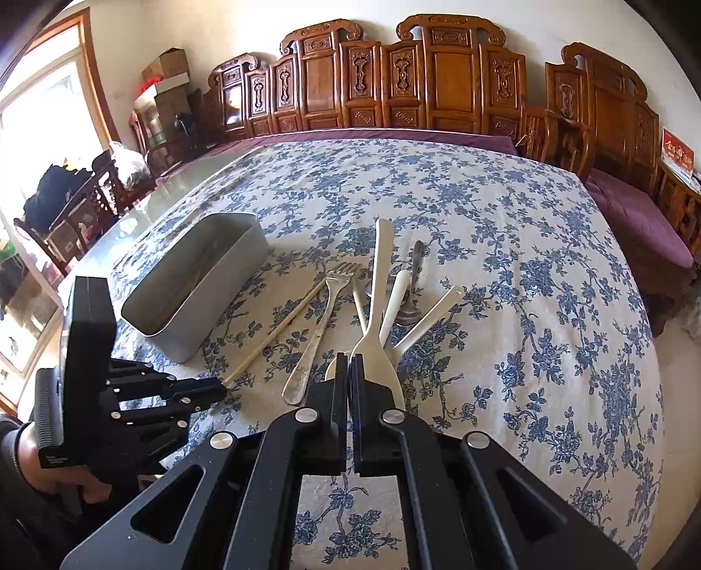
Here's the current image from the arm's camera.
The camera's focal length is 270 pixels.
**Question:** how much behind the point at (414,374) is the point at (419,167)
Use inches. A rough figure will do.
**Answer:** 11 inches

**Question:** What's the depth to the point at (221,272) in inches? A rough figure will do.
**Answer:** 11 inches

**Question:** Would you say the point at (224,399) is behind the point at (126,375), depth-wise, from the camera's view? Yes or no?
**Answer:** yes

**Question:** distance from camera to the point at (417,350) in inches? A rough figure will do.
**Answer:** 9 inches

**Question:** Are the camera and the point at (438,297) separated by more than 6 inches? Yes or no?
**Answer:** yes

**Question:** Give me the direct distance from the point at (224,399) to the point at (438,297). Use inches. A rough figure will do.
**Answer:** 9 inches

